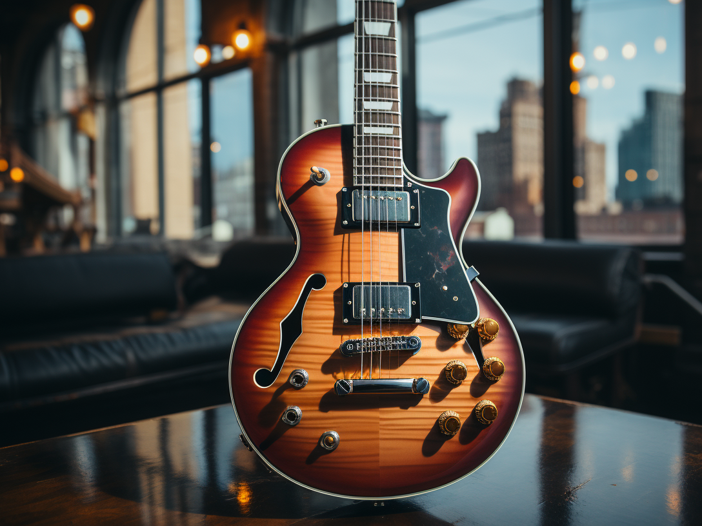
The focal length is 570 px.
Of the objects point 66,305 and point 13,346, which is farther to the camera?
point 66,305

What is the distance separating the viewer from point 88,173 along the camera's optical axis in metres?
8.81

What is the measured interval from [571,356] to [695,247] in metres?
1.07

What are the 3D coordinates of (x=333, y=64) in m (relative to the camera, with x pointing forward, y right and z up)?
(5.19, -0.15, 1.80)

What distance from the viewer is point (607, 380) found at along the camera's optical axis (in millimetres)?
2539

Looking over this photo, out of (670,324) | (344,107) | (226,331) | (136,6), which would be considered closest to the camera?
(226,331)

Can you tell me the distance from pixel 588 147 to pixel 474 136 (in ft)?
2.90

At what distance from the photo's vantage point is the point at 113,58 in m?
8.00

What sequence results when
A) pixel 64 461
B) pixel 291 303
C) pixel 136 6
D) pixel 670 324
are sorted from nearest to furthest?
pixel 291 303 < pixel 64 461 < pixel 670 324 < pixel 136 6

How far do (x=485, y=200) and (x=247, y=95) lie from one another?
3.01 meters

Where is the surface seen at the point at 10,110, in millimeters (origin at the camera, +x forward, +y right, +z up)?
(10169, -5733, 2580)

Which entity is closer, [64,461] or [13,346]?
[64,461]

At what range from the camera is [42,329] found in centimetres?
245

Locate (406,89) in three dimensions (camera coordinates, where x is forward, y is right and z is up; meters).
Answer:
(4.38, 0.43, 1.34)

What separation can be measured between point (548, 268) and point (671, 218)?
1.07 metres

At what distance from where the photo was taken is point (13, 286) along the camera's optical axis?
2.36 m

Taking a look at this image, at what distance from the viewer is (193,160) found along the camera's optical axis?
669 cm

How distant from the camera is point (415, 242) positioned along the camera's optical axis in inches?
32.9

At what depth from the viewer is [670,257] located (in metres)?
3.05

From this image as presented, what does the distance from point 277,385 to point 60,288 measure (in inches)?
80.2

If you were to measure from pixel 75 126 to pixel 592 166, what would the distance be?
8262 mm

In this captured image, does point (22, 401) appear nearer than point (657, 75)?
Yes

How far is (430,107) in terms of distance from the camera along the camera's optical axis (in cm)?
438
